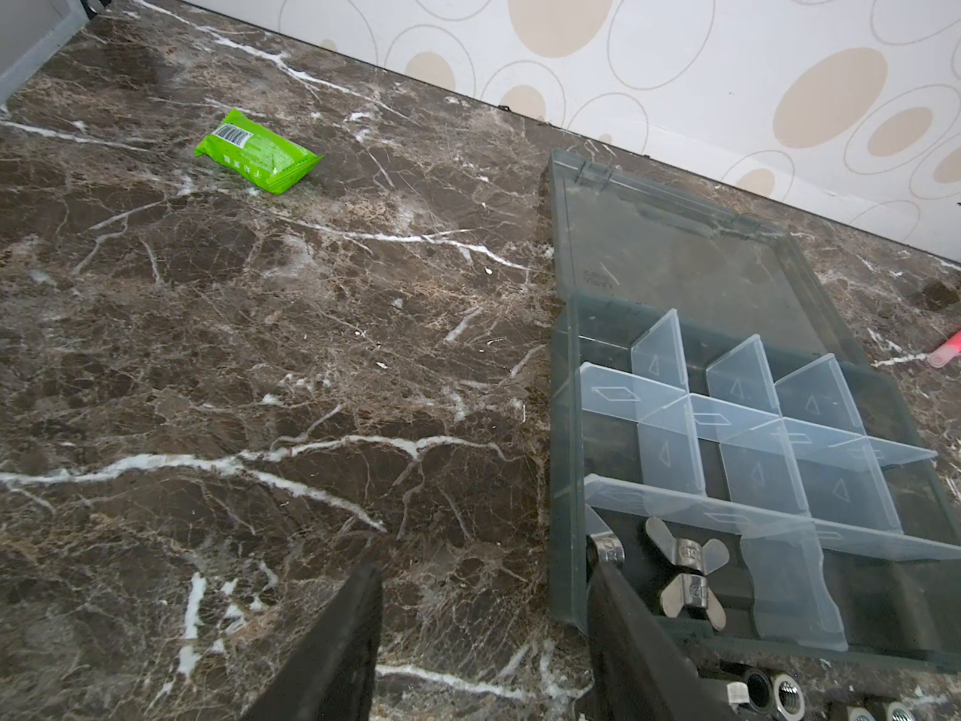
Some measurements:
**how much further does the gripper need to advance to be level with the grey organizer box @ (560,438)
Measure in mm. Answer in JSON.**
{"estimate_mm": 146}

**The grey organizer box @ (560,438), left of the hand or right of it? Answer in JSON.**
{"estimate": "right"}

